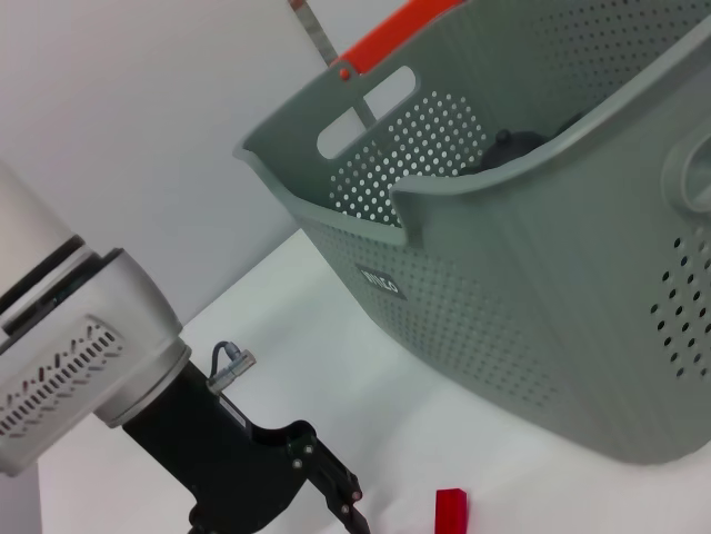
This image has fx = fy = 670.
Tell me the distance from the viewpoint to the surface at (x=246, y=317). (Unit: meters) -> Around 0.754 m
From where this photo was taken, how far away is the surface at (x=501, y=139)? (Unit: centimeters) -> Around 57.4 cm
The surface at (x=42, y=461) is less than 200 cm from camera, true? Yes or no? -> Yes
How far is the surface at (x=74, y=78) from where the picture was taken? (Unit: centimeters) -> Around 73.5 cm
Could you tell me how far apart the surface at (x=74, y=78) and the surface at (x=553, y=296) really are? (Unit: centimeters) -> Around 64.1 cm
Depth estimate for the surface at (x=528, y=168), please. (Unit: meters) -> Around 0.233 m
